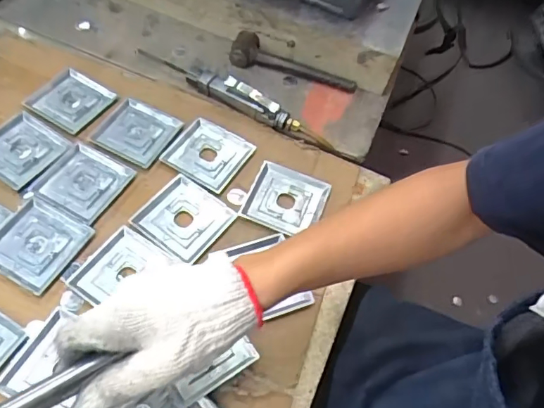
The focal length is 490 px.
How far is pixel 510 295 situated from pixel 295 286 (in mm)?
1149

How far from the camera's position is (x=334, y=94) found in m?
0.724

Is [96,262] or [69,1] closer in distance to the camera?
[96,262]

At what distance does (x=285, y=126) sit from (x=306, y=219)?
0.140 metres

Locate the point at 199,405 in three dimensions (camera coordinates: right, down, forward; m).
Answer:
(-0.068, 0.186, 0.458)

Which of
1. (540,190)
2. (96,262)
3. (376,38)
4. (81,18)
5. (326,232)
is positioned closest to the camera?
(540,190)

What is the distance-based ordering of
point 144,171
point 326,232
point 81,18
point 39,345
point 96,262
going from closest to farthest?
1. point 326,232
2. point 39,345
3. point 96,262
4. point 144,171
5. point 81,18

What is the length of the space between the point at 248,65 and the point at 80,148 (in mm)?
276

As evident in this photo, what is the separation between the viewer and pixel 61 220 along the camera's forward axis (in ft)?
1.795

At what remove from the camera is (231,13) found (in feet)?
2.389

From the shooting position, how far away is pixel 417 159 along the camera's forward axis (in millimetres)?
1671

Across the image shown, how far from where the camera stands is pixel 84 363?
33.7 cm

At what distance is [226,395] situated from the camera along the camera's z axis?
470 mm

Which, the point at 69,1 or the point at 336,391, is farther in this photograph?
the point at 69,1

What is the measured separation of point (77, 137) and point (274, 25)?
1.056ft

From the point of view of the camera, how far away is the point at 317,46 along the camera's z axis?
0.706m

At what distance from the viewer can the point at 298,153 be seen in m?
0.646

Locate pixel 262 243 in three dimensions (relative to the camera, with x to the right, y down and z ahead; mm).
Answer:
(-11, 45, 561)

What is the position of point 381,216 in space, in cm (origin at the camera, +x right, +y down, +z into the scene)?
(8.8, 1.0, 40.6)

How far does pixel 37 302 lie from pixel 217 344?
0.818 ft

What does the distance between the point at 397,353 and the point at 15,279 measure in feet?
1.351

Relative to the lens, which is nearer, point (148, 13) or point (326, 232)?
point (326, 232)

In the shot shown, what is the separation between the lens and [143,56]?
0.722 meters
